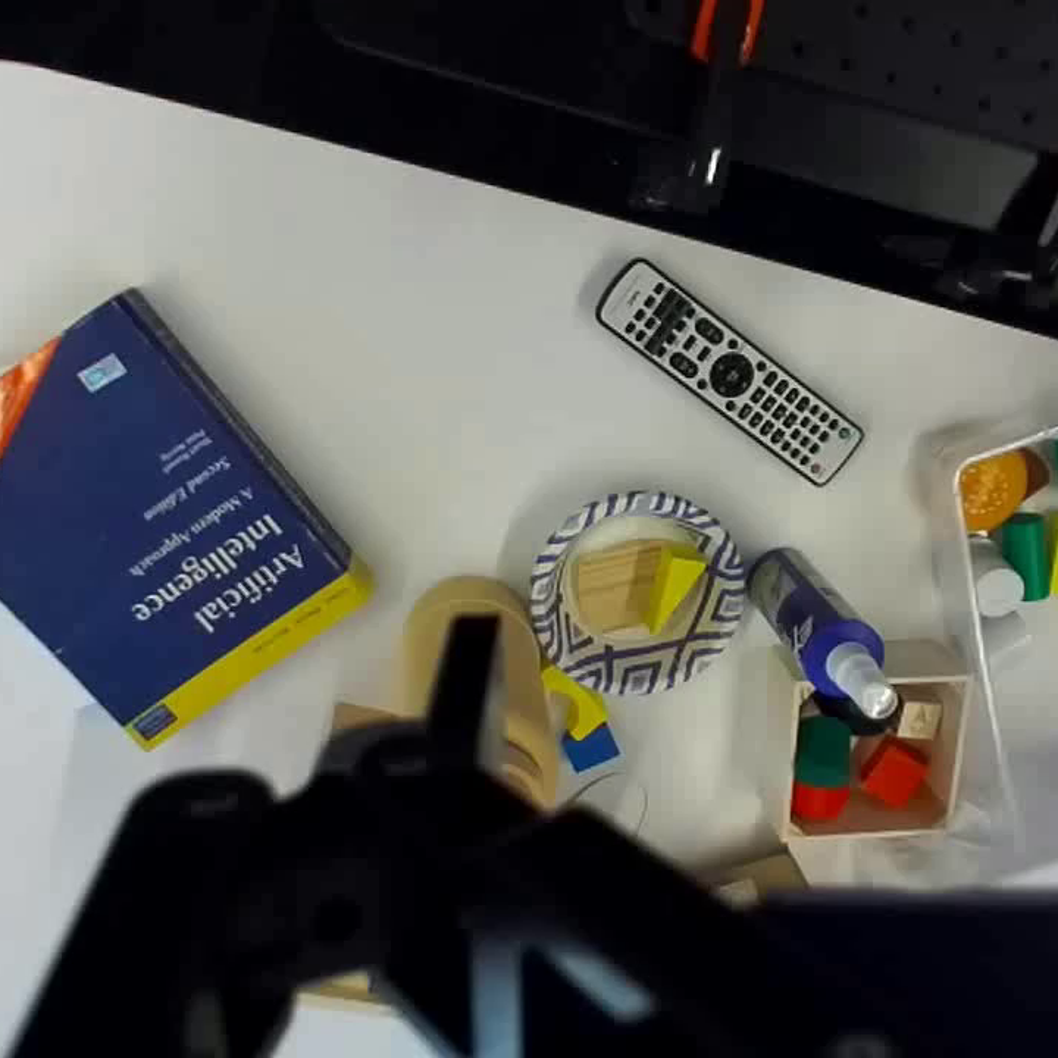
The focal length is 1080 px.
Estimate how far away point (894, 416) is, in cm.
76.9
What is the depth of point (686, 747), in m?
0.83
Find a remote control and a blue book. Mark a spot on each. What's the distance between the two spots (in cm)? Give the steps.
Remote control: pixel (731, 372), depth ≈ 72.1 cm
Blue book: pixel (116, 516), depth ≈ 67.3 cm
Difference across the image ≈ 40.1 cm
Depth difference = 72.1 - 67.3 = 4.8 cm
Straight-line distance = √(difference across the image² + depth difference²) = √(40.1² + 4.8²) = 40.4 cm
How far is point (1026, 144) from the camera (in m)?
0.60
